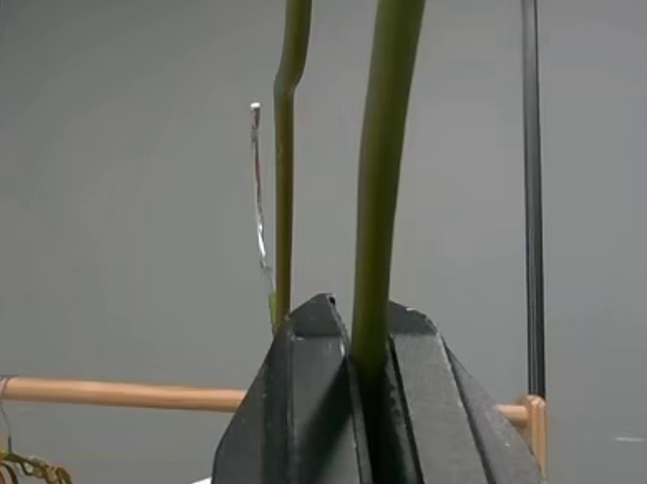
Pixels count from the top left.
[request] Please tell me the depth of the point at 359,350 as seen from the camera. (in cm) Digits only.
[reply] 7.7
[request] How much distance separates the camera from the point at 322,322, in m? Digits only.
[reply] 0.080
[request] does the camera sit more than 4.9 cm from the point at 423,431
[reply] yep
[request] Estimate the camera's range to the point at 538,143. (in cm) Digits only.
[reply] 128.5
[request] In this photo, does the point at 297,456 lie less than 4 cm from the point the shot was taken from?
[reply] nope
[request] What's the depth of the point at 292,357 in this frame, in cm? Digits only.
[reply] 7.4
